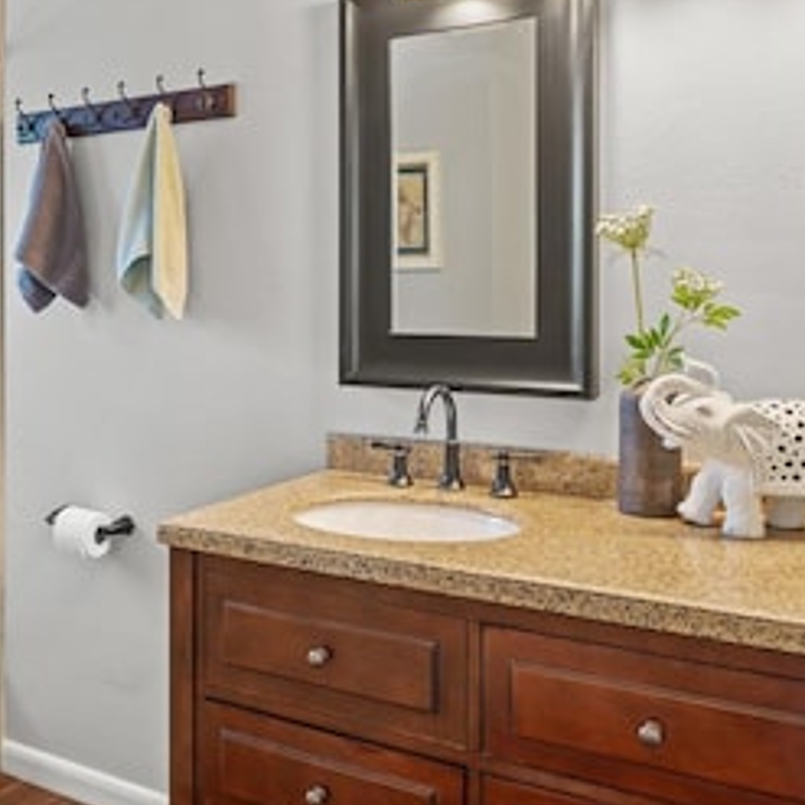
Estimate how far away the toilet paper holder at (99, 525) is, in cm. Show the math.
Opposite edges: (45, 514), (134, 532)
Actual size ≈ 22.4 cm
Size in the image = √((134 − 45)² + (532 − 514)²) = 91 px
Focal length ≈ 960 px
Depth = focal length × actual size ÷ size in the image = 960 × 22.4 ÷ 91 = 236.3 cm
